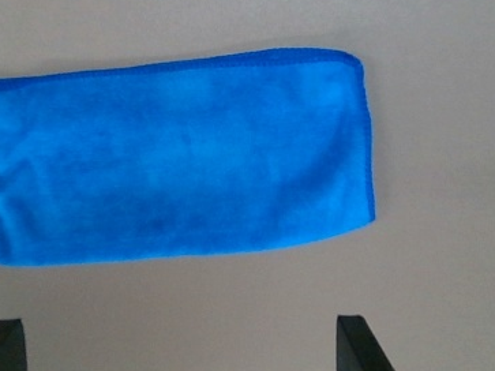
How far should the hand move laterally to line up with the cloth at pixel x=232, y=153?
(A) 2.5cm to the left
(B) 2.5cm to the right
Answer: B
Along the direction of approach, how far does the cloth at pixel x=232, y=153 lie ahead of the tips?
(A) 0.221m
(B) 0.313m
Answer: A
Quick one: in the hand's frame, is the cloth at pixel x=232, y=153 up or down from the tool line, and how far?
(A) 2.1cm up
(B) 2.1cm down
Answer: A
